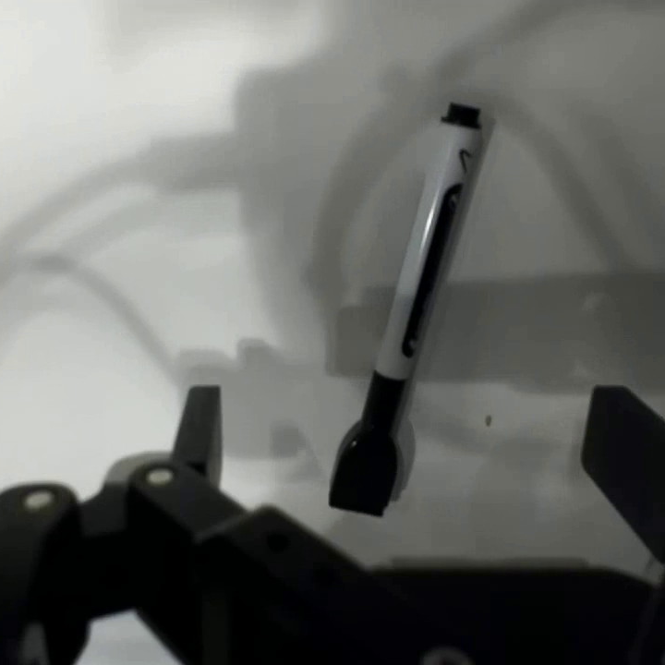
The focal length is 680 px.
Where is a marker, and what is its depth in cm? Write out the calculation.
Location: (365, 478)
Edge pixels: (358, 511), (459, 104)
Size in pixels = √((459 − 358)² + (511 − 104)²) = 419 px
Actual size ≈ 12.0 cm
Depth = focal length × actual size / size in pixels = 680 × 12.0 / 419 = 19.5 cm
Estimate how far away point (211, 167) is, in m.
0.186
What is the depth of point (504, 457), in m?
0.210
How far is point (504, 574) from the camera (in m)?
0.095
